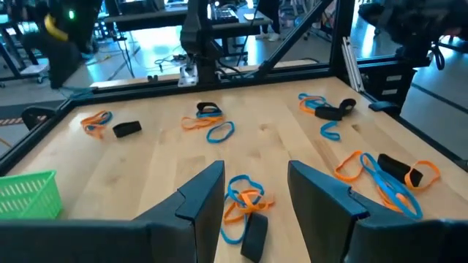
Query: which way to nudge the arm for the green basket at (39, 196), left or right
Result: Hmm, left.
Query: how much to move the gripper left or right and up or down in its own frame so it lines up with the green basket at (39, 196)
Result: It's 24.9 cm left and 11.4 cm down in the gripper's frame.
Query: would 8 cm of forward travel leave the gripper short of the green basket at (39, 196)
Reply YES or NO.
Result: YES.
